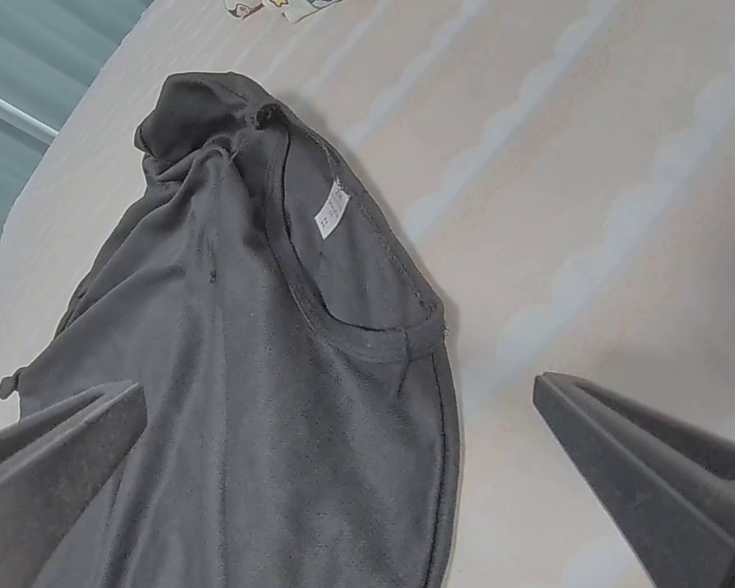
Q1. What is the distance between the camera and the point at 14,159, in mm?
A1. 1359mm.

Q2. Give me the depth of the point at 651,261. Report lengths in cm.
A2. Roughly 13.6cm from the viewpoint.

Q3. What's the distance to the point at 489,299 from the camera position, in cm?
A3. I'd estimate 17.0cm.

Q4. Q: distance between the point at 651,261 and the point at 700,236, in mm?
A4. Close to 19mm.

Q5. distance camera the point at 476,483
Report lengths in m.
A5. It's roughly 0.154m from the lens.

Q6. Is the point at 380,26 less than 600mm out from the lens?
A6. yes

